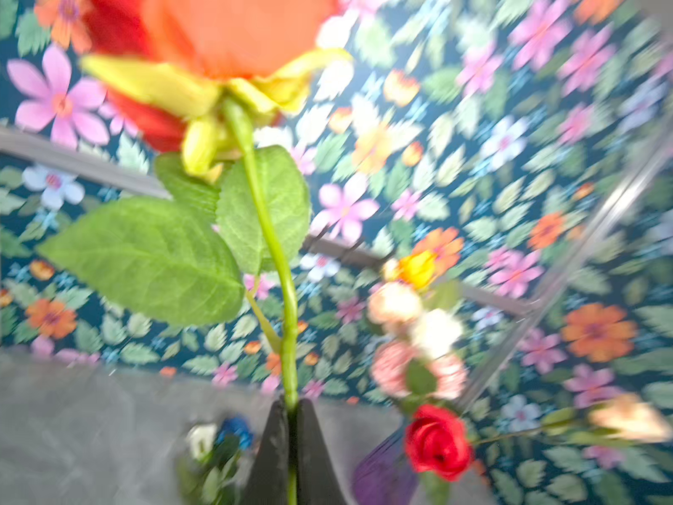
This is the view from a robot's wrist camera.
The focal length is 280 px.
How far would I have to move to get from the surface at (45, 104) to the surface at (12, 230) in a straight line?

about 22 centimetres

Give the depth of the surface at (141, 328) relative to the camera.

about 56 centimetres

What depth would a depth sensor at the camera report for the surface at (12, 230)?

about 41 centimetres

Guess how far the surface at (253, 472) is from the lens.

about 6 centimetres

